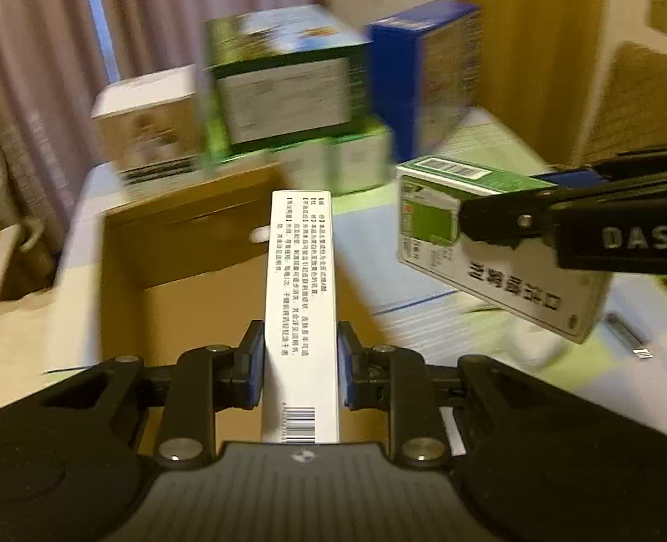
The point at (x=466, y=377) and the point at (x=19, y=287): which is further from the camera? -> the point at (x=19, y=287)
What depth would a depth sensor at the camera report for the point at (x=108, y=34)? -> 1102mm
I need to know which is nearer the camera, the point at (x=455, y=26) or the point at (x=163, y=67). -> the point at (x=455, y=26)
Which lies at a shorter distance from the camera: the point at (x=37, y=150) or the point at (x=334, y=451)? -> the point at (x=334, y=451)
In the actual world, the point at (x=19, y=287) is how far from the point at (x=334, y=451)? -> 1474mm
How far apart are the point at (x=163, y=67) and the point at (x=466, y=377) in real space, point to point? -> 1545mm
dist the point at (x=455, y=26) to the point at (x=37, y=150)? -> 1531mm
